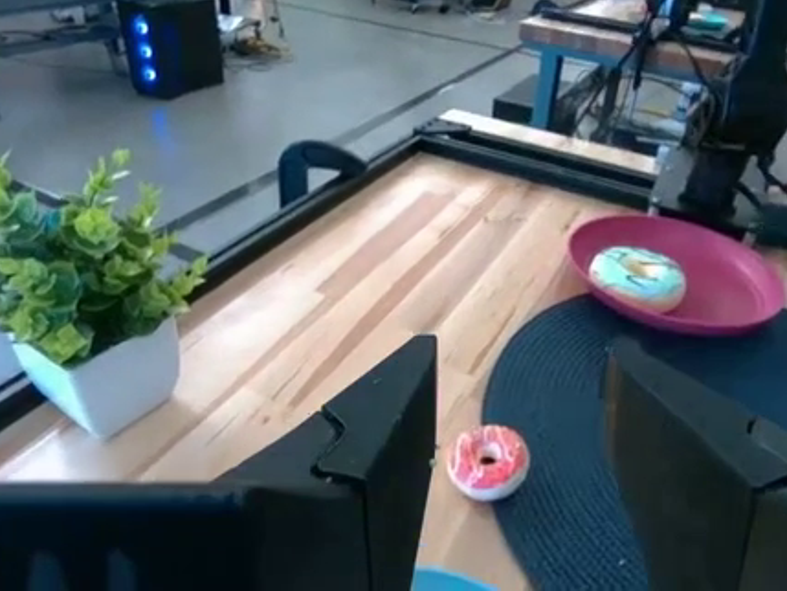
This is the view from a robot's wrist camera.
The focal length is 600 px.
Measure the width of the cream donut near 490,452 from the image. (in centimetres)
5.1 cm

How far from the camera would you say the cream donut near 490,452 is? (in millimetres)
366 mm

